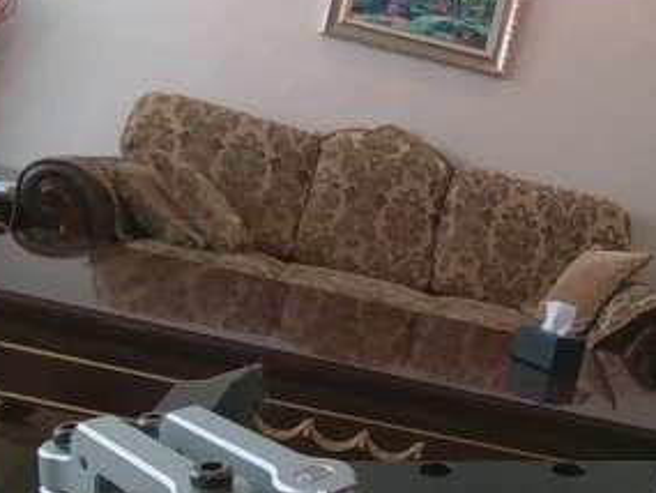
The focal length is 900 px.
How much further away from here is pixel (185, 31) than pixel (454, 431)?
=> The extra depth of pixel (185, 31) over pixel (454, 431) is 6.8 feet.
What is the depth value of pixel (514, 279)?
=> The distance between the camera and pixel (514, 279) comes out to 11.5 feet.
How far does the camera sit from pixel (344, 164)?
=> The depth at pixel (344, 164) is 11.8 feet.
